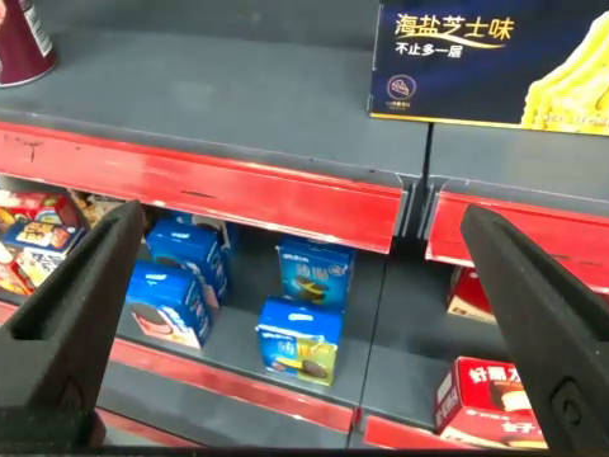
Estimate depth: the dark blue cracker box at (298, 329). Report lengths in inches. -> ~19.2 inches
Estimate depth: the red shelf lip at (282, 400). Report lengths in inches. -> ~23.0 inches
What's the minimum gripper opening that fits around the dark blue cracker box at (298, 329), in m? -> ~0.096 meters
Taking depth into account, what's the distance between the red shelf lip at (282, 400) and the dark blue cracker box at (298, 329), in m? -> ~0.158 meters
